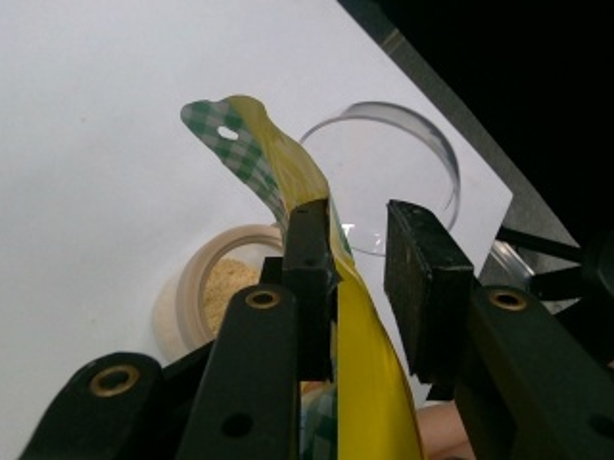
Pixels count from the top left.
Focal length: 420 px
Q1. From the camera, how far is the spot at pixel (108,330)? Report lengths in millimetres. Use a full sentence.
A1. The spot at pixel (108,330) sits 255 mm from the camera.

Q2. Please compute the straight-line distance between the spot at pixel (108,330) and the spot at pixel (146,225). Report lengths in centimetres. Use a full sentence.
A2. A straight line from the spot at pixel (108,330) to the spot at pixel (146,225) would be 7.1 cm long.

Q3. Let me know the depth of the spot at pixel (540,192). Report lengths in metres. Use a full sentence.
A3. The spot at pixel (540,192) is at a depth of 1.351 m.

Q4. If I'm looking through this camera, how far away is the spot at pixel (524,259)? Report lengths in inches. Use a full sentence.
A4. The distance from the camera to the spot at pixel (524,259) is 58.0 in.

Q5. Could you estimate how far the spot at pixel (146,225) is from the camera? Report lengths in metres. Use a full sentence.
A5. The range from the camera to the spot at pixel (146,225) is 0.283 m.

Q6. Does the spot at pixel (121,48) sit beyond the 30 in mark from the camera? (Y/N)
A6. N

